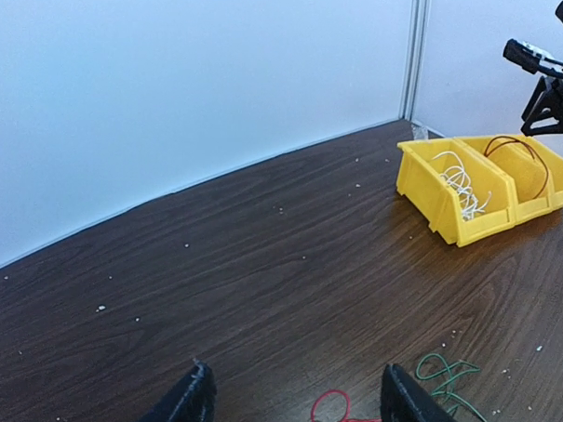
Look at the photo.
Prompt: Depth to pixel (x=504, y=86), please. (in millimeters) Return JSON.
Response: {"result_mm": 523}

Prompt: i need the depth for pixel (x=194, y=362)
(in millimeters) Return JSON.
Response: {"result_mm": 270}

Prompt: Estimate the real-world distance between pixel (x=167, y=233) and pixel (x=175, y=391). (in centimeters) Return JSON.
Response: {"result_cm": 37}

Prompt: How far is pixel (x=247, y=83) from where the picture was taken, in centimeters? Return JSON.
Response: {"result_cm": 51}

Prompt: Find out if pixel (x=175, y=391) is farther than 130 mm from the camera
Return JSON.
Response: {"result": false}

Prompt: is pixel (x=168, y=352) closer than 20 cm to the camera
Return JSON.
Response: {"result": false}

